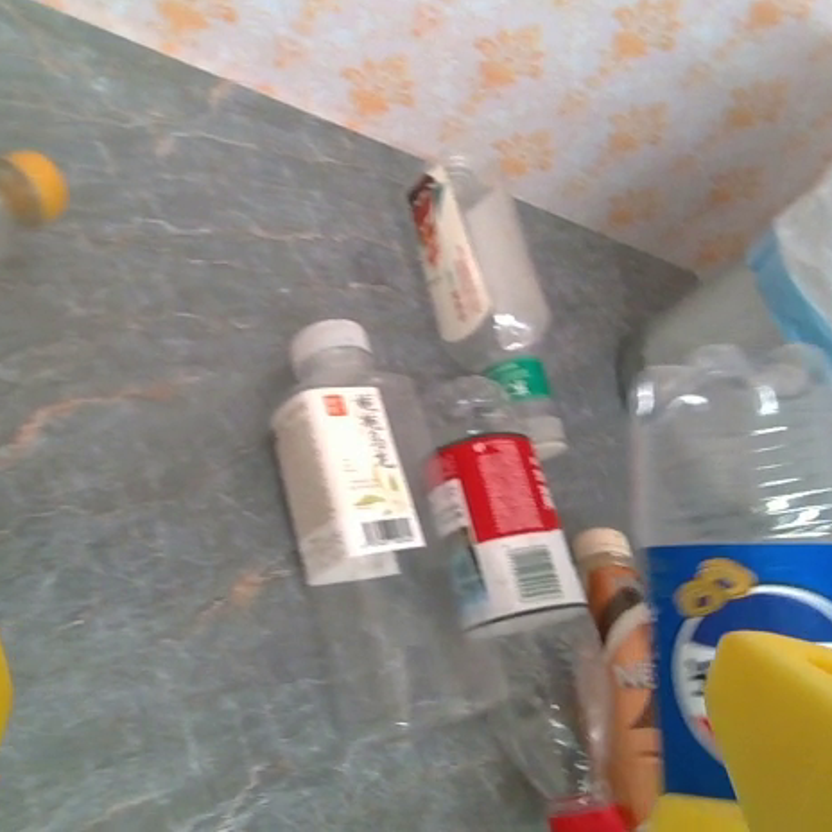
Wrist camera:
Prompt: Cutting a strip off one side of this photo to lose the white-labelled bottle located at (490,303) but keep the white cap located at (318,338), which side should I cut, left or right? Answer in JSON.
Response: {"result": "right"}

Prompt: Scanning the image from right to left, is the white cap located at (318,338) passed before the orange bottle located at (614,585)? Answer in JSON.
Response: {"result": "no"}

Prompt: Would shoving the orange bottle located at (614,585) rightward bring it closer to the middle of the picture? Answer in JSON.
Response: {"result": "no"}

